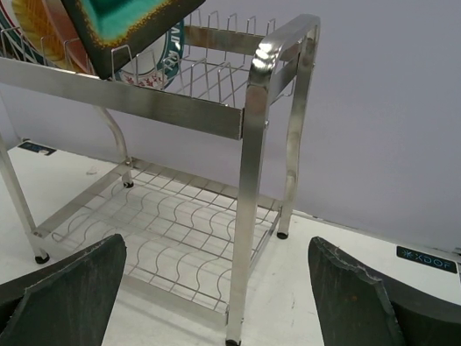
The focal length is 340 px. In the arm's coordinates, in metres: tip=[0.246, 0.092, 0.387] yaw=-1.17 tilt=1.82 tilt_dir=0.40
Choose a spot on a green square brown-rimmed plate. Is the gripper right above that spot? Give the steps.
Green square brown-rimmed plate: at (109, 19)
Where the gripper would land: below the picture
Gap right in the picture: about -0.109 m
Gap up in the picture: about 0.254 m
Picture right, in the arm's axes = (cos(yaw), sin(yaw)) = (cos(-1.17), sin(-1.17)) = (0.390, -0.921)
Picture up, in the arm's axes = (-sin(yaw), cos(yaw)) = (0.921, 0.390)
Move = gap right * picture right + gap up * picture up = -0.109 * (0.390, -0.921) + 0.254 * (0.921, 0.390) = (0.191, 0.199) m
Target = tip + move = (0.246, 0.092) + (0.191, 0.199) = (0.437, 0.291) m
Length of the move = sqrt(0.191^2 + 0.199^2) = 0.276 m
Lined up (within 0.02 m)? 0.276 >= 0.02, so no
